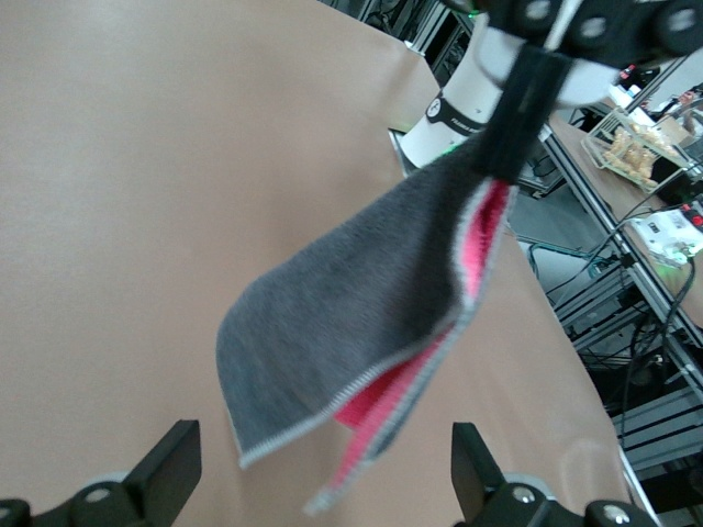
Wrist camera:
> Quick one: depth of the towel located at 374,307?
Close to 7.2 inches.
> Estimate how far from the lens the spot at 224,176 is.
About 24.7 inches.
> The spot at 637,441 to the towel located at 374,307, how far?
Approximately 60.8 inches.
